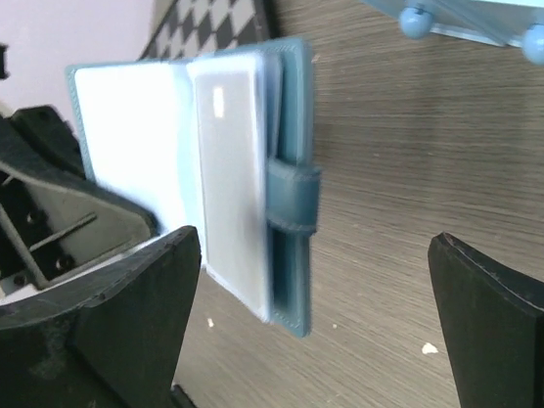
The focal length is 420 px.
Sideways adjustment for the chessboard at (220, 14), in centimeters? 10.6 cm left
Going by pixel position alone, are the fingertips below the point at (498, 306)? no
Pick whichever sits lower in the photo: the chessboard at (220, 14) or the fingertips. the fingertips
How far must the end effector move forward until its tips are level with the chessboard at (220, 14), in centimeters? around 34.8 cm
